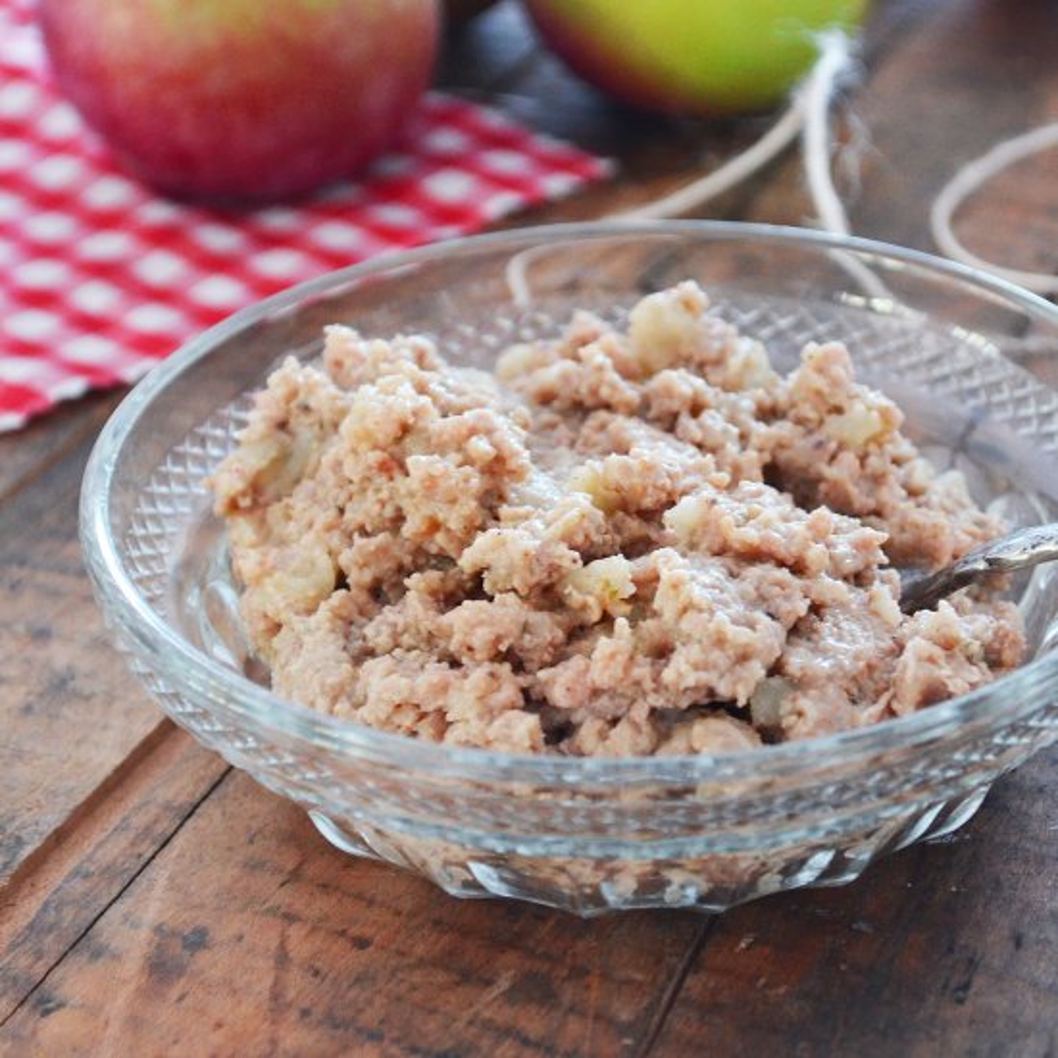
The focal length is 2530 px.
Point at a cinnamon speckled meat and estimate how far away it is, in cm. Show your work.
Location: (601, 543)
Endpoints: (220, 508), (1016, 612)
Size in the image = sqrt((1016 - 220)^2 + (612 - 508)^2) = 803 px
True size ≈ 11.3 cm
Depth = focal length * true size / size in the image = 2530 * 11.3 / 803 = 35.6 cm
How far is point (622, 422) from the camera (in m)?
0.374
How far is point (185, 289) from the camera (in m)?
0.499
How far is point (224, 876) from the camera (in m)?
0.360
